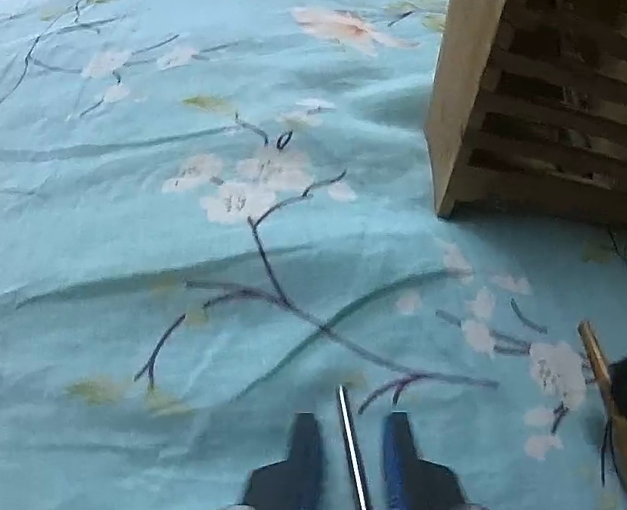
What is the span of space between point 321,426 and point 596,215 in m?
0.129

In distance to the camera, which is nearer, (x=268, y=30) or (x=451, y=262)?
(x=451, y=262)

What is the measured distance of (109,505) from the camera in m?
0.097

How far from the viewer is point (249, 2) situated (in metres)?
0.260

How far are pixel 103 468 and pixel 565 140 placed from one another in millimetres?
164

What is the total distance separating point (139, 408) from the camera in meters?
0.114

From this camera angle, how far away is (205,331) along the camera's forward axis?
129 mm

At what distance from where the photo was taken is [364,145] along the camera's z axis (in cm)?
17.8

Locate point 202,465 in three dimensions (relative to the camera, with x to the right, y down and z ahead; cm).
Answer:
(-2.7, 5.0, 10.5)

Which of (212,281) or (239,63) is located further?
(239,63)

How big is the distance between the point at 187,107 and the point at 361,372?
0.137m

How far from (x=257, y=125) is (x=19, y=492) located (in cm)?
15.3

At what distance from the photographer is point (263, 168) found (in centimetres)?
17.1

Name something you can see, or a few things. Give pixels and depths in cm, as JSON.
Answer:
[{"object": "tablecloth", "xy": [116, 216], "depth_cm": 15.6}, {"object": "wooden slatted utensil holder", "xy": [616, 94], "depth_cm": 11.6}]

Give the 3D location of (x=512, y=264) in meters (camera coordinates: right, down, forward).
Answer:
(0.065, 0.002, 0.147)

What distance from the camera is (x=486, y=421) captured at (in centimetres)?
11.3

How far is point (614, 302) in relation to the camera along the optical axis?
0.460ft

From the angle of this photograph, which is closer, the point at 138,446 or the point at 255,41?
the point at 138,446
